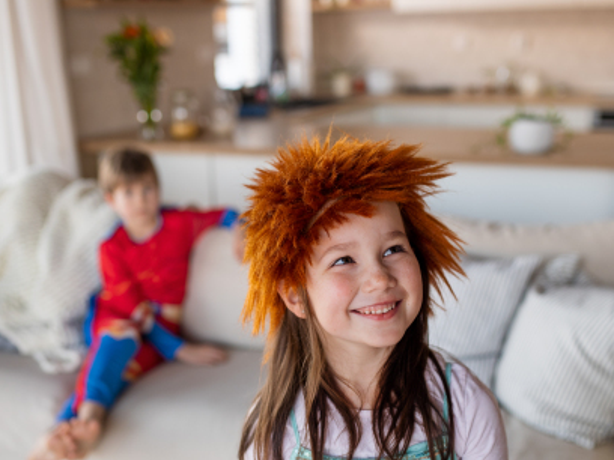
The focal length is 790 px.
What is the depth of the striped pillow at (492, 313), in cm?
195.3
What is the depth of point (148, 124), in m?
3.882
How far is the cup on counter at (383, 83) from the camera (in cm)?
602.0
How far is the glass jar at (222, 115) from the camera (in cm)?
403.1
